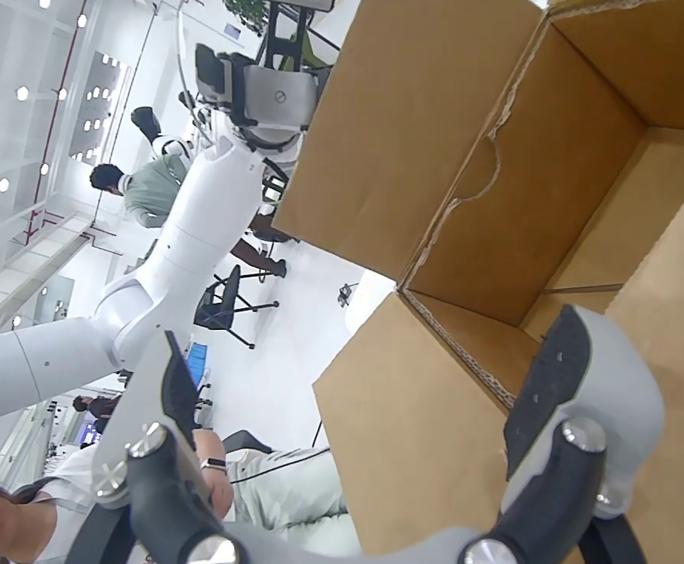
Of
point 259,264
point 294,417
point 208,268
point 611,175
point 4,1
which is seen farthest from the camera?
point 4,1

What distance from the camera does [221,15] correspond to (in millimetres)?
5723

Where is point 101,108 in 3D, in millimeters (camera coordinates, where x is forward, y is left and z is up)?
(5769, 3642, 2624)

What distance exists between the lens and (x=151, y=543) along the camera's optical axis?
0.197 ft

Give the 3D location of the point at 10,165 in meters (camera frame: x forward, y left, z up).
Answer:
(5.353, 4.737, 1.665)

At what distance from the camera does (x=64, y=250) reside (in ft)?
18.031

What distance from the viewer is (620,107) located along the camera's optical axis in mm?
293

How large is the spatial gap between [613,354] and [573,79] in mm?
295

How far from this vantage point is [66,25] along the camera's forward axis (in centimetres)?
565.8

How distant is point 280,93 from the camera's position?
0.295 meters

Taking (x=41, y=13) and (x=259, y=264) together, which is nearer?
(x=259, y=264)

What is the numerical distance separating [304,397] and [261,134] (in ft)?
6.531

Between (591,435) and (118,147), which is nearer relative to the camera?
(591,435)

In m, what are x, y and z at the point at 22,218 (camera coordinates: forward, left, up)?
(5.637, 4.798, 0.963)

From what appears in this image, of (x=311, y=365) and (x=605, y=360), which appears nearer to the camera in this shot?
(x=605, y=360)

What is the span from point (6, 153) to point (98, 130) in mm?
1238

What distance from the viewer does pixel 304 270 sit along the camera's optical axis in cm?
288.8

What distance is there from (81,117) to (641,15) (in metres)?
7.291

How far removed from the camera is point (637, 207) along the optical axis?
0.974 ft

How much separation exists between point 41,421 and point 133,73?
4999 mm

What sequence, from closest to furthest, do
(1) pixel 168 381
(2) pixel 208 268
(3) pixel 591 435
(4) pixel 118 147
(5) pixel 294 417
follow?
(3) pixel 591 435 → (1) pixel 168 381 → (2) pixel 208 268 → (5) pixel 294 417 → (4) pixel 118 147

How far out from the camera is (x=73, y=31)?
5.790 meters

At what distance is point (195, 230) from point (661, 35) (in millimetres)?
460
